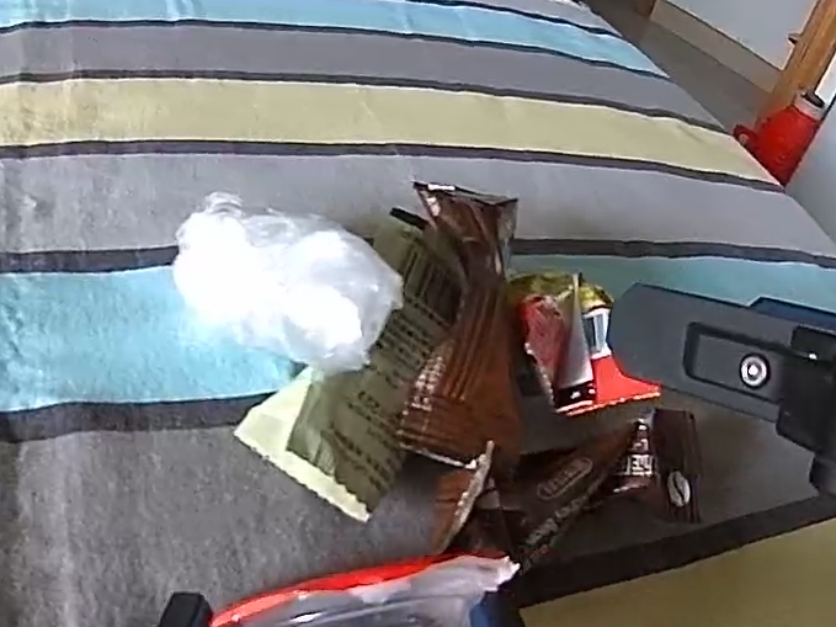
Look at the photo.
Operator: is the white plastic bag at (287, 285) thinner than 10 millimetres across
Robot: no
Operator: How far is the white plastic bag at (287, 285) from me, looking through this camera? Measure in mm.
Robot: Looks like 135 millimetres.
